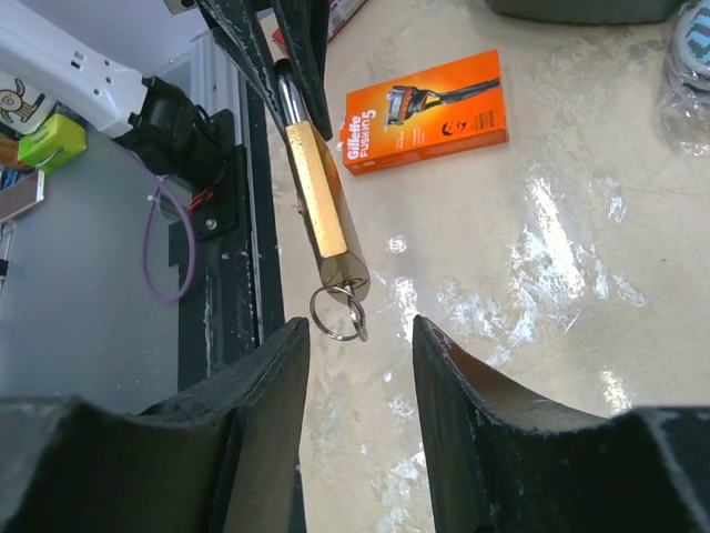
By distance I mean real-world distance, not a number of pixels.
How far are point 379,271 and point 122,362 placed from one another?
1.212 feet

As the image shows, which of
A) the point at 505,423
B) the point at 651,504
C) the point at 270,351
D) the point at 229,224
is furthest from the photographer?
the point at 229,224

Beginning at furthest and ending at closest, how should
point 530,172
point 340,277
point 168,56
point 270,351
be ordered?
point 168,56, point 530,172, point 340,277, point 270,351

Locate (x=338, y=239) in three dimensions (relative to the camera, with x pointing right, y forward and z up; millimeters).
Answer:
(-8, 136, 11)

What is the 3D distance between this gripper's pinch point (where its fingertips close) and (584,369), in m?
0.28

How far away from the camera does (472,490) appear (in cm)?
6.5

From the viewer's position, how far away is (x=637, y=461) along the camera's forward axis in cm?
3.2

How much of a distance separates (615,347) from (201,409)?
1.169ft

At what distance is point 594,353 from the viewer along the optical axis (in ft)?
1.15

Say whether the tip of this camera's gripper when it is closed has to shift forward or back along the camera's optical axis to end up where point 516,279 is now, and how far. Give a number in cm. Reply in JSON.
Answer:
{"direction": "forward", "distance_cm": 24.4}

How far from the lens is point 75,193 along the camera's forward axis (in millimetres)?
738

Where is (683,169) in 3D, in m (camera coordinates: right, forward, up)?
(0.269, 0.363, 0.087)

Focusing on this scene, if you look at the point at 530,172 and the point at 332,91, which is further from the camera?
the point at 332,91

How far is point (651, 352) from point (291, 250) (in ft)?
1.20

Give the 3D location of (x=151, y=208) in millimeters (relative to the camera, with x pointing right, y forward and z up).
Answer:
(-310, 634, 95)

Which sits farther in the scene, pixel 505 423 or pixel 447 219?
pixel 447 219

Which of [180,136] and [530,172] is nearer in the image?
[530,172]

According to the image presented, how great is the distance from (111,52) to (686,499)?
0.91m

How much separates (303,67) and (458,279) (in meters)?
0.29

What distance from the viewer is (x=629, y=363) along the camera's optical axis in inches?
13.28

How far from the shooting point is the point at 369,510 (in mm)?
386

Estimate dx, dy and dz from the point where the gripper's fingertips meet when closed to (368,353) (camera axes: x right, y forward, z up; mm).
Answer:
(6, 283, -61)

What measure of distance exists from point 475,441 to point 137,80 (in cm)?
53.0

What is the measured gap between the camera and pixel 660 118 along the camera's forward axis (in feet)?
1.25

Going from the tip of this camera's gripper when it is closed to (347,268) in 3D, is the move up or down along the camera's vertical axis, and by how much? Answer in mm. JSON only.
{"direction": "up", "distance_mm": 20}

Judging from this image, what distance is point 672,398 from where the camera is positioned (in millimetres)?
319

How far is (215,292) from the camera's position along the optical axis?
0.54 metres
